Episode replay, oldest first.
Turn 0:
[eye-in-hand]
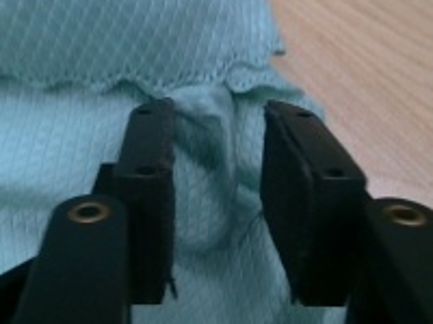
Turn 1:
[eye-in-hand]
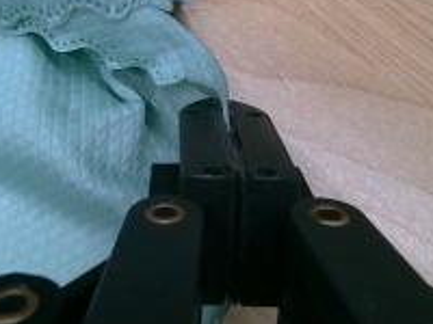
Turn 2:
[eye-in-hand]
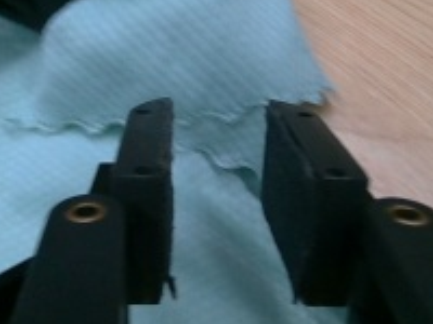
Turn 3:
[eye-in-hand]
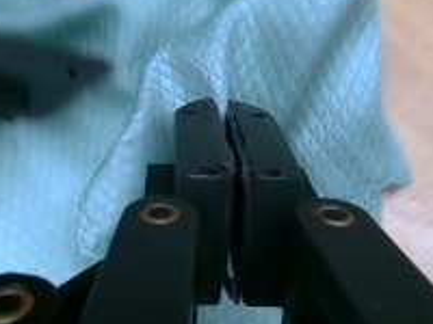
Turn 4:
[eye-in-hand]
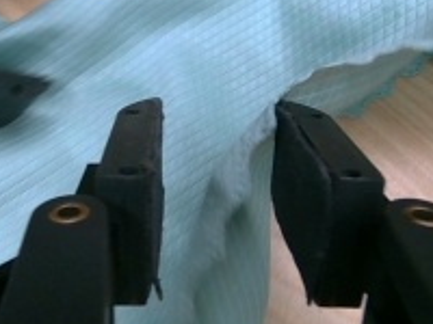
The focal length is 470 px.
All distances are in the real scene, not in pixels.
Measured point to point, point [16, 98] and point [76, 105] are 2.9 cm apart.
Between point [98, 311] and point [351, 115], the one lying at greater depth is point [351, 115].
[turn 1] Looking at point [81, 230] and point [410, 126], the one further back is point [410, 126].
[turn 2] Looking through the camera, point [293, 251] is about 8.4 cm away.
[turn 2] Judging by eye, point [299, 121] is 9.2 cm from the camera.
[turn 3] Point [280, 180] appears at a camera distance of 7.4 cm.
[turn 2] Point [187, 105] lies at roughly 12.5 cm from the camera.
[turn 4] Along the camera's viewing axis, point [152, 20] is 14.2 cm out.
